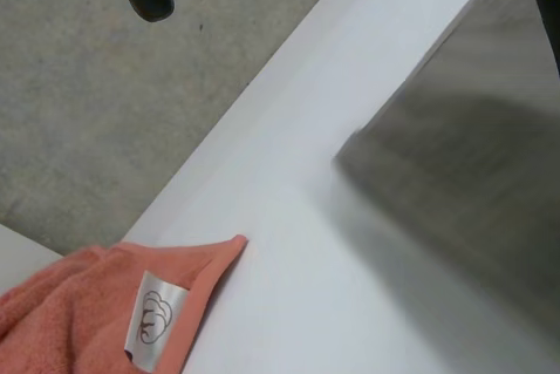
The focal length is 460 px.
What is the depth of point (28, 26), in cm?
55.6
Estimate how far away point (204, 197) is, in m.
0.47
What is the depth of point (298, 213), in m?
0.29
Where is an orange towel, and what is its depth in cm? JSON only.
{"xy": [49, 341], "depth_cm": 34.3}
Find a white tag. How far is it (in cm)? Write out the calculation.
Location: (149, 320)
Endpoints: (132, 315), (169, 331)
Size in the image = sqrt((169 - 132)^2 + (331 - 315)^2) = 40 px
Real size: about 2.5 cm
Depth = focal length * real size / size in the image = 460 * 2.5 / 40 = 28.8 cm
